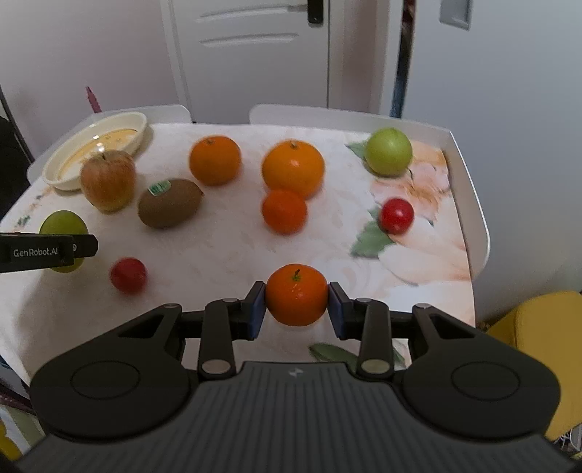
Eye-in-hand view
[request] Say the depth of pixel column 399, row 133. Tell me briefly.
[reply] Somewhere near 26.1 centimetres.
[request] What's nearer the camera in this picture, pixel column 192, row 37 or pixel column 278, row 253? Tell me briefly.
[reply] The closer one is pixel column 278, row 253.
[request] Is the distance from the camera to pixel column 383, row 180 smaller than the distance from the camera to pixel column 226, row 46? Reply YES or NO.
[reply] YES
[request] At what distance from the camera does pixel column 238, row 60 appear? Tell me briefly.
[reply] Close to 108.1 centimetres.
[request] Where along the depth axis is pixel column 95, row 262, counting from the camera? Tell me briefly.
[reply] It's about 21.2 centimetres away.
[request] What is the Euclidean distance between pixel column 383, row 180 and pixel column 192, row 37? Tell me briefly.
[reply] About 128.7 centimetres.
